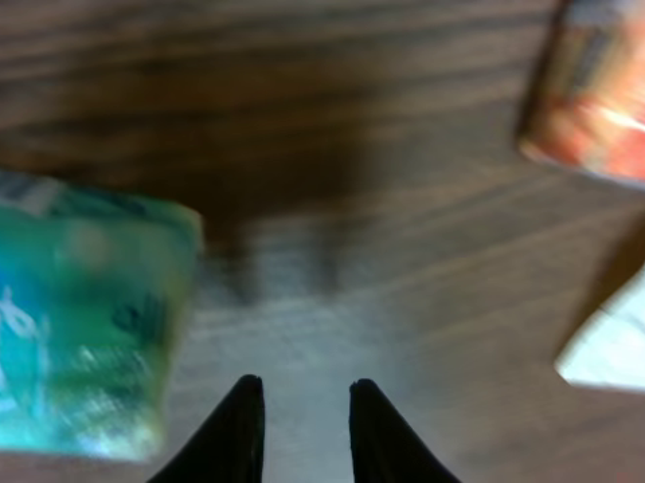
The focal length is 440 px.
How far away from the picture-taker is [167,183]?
96 millimetres

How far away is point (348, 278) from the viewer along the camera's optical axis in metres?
0.112

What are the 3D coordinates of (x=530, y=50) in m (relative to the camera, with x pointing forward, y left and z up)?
(0.096, -0.046, 0.042)

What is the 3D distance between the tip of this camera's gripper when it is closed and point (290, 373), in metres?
0.028

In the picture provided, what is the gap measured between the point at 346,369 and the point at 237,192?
6.0 cm

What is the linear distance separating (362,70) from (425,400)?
0.097m

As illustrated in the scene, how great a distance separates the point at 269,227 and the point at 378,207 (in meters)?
0.027

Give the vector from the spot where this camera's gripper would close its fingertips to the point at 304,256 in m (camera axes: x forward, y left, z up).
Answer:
(0.013, 0.002, 0.031)

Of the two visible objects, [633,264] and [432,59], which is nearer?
[432,59]

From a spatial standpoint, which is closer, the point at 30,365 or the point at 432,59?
the point at 30,365

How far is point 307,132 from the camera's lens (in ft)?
0.315

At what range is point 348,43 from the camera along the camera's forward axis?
0.090 meters

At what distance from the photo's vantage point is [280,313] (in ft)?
0.373

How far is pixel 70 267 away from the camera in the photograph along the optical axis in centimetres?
7.4

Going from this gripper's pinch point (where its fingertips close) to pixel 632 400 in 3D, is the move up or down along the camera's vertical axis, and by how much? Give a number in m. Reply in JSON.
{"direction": "down", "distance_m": 0.019}

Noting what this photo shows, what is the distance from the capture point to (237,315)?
0.368 feet

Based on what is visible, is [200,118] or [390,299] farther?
[390,299]

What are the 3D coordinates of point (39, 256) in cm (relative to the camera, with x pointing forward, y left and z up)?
(7.3, 4.8, -0.3)

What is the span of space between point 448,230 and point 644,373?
0.266 ft

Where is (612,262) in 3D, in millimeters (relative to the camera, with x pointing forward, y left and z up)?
(122, -80, -6)

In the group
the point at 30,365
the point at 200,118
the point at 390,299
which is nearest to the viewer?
the point at 30,365

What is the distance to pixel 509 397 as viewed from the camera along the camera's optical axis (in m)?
0.138

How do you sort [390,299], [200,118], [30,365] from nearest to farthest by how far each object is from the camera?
[30,365] → [200,118] → [390,299]

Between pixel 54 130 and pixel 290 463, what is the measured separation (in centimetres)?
11.4

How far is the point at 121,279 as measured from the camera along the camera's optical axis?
7.7 centimetres

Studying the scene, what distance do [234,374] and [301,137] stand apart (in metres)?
0.067

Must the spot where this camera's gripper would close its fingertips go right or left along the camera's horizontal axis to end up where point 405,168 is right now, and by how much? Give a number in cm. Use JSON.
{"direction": "right", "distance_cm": 2.2}
